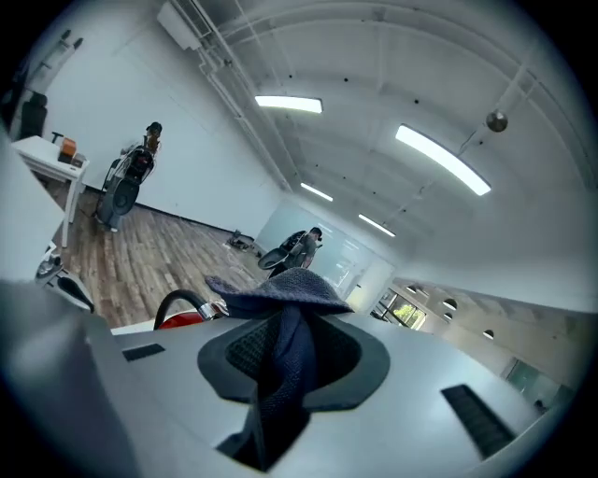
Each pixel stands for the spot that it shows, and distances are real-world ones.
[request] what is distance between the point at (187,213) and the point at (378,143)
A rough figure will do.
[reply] Close to 16 feet.
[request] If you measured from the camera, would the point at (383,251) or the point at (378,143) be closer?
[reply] Closer: the point at (378,143)
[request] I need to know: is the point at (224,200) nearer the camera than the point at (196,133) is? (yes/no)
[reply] no
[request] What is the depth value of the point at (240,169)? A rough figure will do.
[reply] It's 12 feet away.
